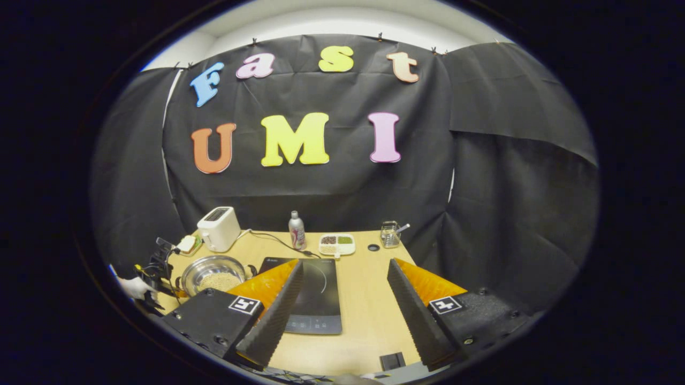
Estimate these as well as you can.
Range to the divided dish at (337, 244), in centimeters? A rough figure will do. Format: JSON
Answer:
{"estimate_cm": 72}
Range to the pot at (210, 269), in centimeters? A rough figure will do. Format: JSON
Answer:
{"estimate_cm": 45}
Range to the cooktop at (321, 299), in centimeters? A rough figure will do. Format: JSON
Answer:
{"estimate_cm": 40}
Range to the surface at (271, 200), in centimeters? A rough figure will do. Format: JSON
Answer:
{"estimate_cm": 83}
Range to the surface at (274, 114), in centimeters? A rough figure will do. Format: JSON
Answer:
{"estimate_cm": 71}
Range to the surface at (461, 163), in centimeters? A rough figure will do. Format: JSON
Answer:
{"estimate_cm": 76}
